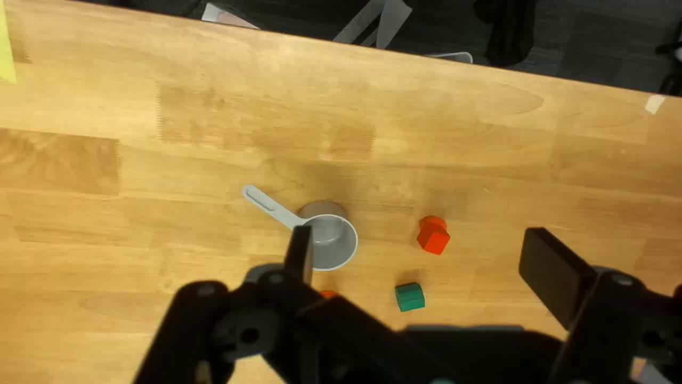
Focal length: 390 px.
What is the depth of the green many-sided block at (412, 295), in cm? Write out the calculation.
True size ≈ 4.1 cm
Opposite edges: (397, 299), (423, 293)
Size in the image = √((423 - 397)² + (299 - 293)²) = 27 px
Depth = focal length × true size / size in the image = 390 × 4.1 / 27 = 59.2 cm
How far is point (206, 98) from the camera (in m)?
0.475
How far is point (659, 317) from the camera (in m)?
0.110
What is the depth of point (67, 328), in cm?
57.9
